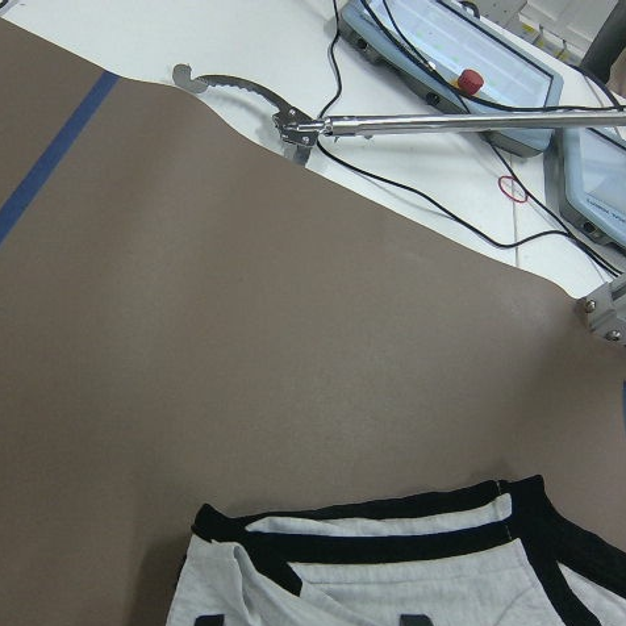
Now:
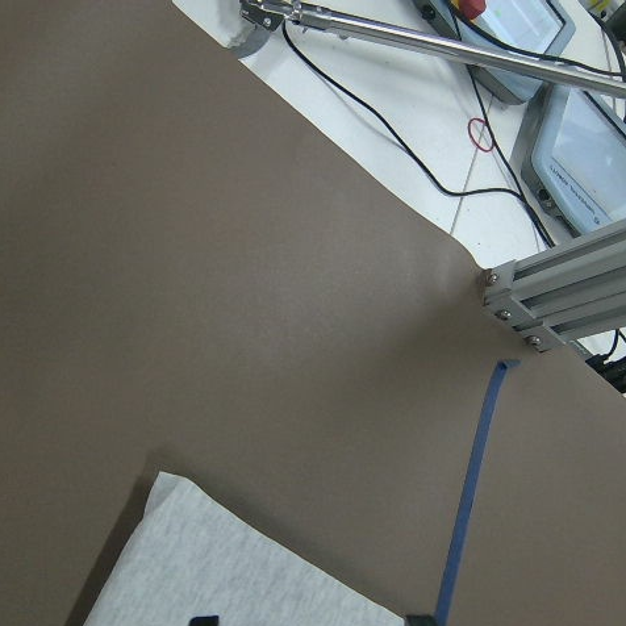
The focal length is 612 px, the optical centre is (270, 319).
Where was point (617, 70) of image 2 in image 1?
[609, 104]
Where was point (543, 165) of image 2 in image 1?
[580, 200]
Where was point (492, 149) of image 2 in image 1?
[527, 199]
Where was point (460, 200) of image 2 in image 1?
[516, 250]
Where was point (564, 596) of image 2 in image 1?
out of view
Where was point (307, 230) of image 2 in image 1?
[414, 299]
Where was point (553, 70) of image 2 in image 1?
[557, 117]
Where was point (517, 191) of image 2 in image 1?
[563, 230]
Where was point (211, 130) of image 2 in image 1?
[309, 233]
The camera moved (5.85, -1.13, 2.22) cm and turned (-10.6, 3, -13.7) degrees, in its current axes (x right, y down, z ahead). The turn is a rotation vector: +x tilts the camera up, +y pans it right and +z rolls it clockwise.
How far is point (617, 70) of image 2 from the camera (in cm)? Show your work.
In image 1: (609, 104)
Lens distortion: small
With the camera's turn undone = (609, 104) rotated by (10.6, -3, 13.7) degrees = (647, 67)
Disparity in x = 647 - 617 = 30 px
Pixels from centre = 647 - 270 = 377 px
Depth = (focal length × move right - pixels from centre × move ahead) / disparity = (612 × 5.85 - 377 × 2.22) / 30 = (3580.2 - 836.94) / 30 = 2743.26 / 30 = 91.4 cm
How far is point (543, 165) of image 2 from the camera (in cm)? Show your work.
In image 1: (580, 200)
Lens distortion: small
With the camera's turn undone = (580, 200) rotated by (10.6, -3, 13.7) degrees = (586, 159)
Disparity in x = 586 - 543 = 43 px
Pixels from centre = 586 - 270 = 316 px
Depth = (focal length × move right - pixels from centre × move ahead) / disparity = (612 × 5.85 - 316 × 2.22) / 43 = (3580.2 - 701.52) / 43 = 2878.68 / 43 = 66.9 cm
